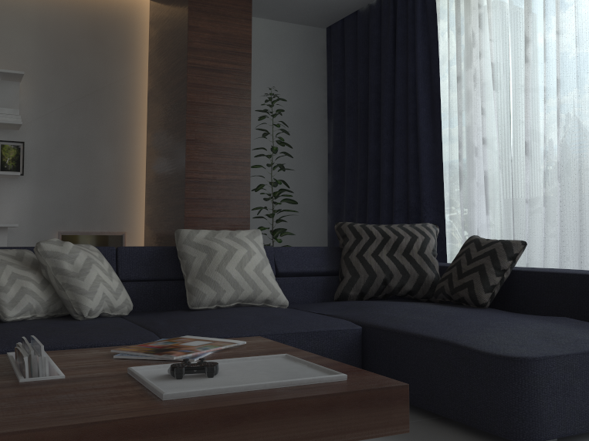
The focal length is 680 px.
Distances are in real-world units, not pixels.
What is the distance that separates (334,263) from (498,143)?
4.42 feet

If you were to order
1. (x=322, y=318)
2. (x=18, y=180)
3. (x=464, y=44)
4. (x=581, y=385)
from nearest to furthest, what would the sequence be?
(x=581, y=385) → (x=322, y=318) → (x=464, y=44) → (x=18, y=180)

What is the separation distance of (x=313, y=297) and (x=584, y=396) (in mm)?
1725

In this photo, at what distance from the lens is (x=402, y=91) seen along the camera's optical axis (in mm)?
5043

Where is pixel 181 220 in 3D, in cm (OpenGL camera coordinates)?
(-74, 0, -448)

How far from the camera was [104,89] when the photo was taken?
5356 mm

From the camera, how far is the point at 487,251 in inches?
129

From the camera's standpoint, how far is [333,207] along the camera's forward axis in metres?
5.95

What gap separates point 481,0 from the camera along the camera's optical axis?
14.2 feet

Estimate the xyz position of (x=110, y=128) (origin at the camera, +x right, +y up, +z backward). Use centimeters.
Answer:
(-144, 73, -537)

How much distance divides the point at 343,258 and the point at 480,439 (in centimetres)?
162

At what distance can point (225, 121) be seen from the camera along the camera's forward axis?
4553 millimetres

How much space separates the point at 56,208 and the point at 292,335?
10.3ft

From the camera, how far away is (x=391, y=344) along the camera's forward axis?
2.66m

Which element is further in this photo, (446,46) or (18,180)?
(18,180)

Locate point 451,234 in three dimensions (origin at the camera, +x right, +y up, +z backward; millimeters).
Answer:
(1076, -97, -4642)

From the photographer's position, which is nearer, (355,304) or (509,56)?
(355,304)

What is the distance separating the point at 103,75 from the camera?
5357 mm

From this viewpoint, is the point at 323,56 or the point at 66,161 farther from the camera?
the point at 323,56

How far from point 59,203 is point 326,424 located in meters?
4.28

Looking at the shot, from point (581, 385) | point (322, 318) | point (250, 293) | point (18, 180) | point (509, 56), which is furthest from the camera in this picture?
point (18, 180)

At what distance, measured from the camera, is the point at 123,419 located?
120 cm

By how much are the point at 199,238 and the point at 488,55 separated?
2.28 meters
